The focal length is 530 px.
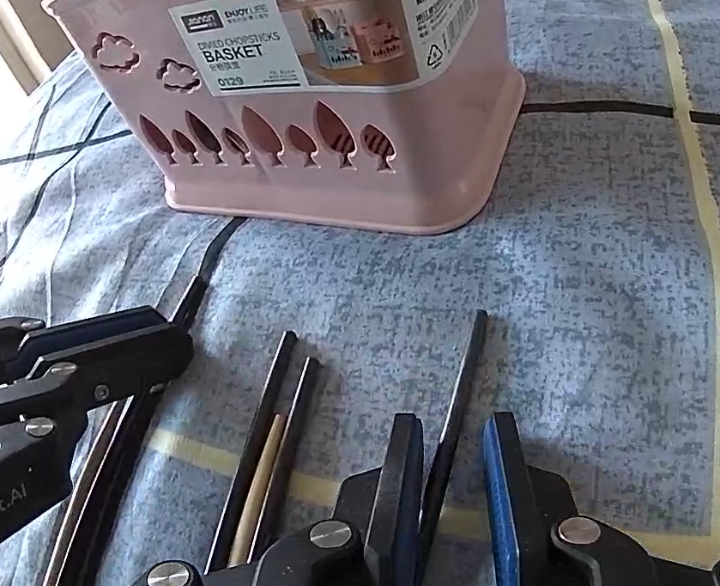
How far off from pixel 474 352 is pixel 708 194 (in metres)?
0.09

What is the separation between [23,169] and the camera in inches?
12.46

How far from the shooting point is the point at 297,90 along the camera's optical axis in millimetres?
145

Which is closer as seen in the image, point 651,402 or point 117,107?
point 651,402

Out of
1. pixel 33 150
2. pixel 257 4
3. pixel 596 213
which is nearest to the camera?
pixel 257 4

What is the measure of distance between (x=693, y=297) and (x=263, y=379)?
0.12m

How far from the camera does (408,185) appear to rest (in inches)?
6.33

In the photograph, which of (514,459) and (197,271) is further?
(197,271)

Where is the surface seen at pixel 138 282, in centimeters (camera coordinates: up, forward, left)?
(0.4, 19.7, 8.8)

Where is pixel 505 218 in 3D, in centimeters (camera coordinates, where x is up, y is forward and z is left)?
(2.4, 16.1, -4.5)

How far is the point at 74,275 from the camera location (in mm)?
215

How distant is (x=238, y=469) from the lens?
0.14 metres

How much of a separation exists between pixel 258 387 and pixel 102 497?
0.219 ft

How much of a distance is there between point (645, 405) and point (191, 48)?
0.527ft

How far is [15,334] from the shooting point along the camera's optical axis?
14.8 cm

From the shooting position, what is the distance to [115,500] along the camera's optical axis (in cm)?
14.6

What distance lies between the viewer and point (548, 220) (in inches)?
6.05

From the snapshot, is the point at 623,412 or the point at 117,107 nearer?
the point at 623,412

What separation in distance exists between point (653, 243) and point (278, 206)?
130 millimetres

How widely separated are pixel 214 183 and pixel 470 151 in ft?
0.34

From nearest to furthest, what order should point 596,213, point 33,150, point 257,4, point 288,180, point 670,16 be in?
1. point 257,4
2. point 596,213
3. point 288,180
4. point 670,16
5. point 33,150

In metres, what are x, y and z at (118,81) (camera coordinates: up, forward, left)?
(0.077, 0.171, 0.092)

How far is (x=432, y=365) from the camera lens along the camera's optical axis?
0.14 metres
